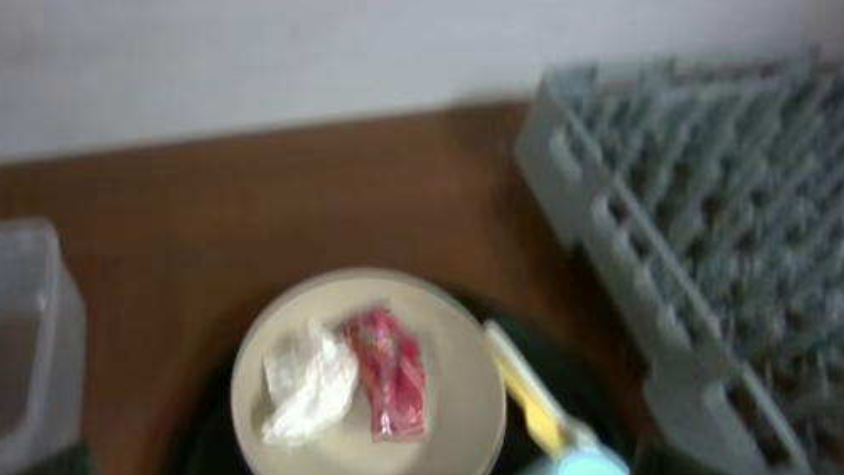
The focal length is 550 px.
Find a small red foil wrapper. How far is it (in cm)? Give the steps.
Location: (384, 344)
Endpoints: (372, 311), (411, 440)
Span in pixels = √((411 − 372)² + (440 − 311)²) = 135 px
Actual span ≈ 10.9 cm
Distance = focal length × actual span / span in pixels = 550 × 10.9 / 135 = 44.4 cm
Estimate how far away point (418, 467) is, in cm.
41.5
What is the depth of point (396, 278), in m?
0.463
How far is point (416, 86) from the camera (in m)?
0.655
